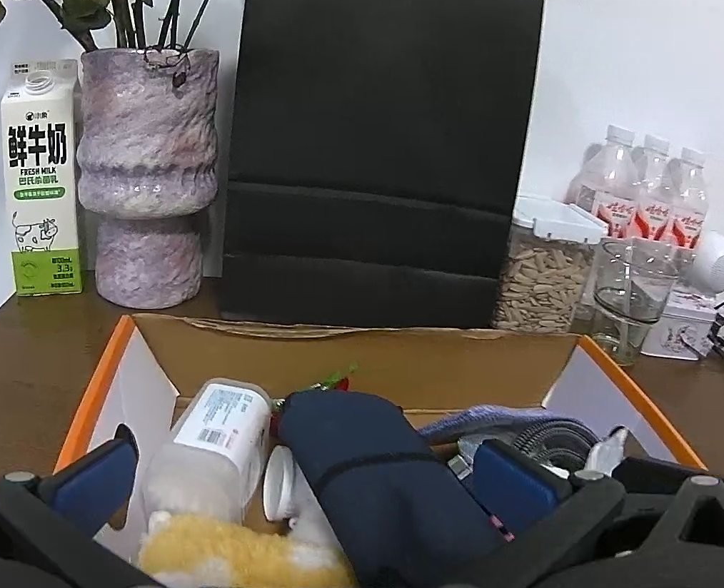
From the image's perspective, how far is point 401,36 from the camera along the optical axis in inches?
16.11

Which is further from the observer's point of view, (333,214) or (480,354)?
(333,214)

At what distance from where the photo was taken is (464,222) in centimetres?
47.2

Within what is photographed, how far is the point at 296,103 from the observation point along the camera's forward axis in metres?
0.422

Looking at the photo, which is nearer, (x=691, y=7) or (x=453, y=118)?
(x=453, y=118)

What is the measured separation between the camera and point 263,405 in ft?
0.899

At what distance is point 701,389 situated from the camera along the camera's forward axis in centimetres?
48.1

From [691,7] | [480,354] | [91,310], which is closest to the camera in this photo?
[480,354]

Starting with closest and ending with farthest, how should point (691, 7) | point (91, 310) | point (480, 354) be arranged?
point (480, 354) → point (91, 310) → point (691, 7)

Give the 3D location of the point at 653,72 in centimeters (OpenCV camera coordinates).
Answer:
(36.1, -26.9, 54.0)

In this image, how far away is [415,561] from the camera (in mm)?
177

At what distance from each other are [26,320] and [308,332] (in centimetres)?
28.7

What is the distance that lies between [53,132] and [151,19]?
157mm

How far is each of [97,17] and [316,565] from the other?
428 millimetres

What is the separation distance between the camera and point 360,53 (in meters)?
0.413

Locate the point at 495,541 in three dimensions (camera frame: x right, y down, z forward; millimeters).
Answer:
(58, 103, 203)

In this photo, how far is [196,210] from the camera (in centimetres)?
45.1

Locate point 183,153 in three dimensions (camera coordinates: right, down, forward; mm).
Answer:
(-149, -120, 424)

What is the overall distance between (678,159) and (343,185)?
1.453ft

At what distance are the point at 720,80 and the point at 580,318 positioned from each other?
39.1cm

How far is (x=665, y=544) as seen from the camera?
0.068 metres

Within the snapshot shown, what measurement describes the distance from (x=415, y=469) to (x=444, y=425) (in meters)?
0.047
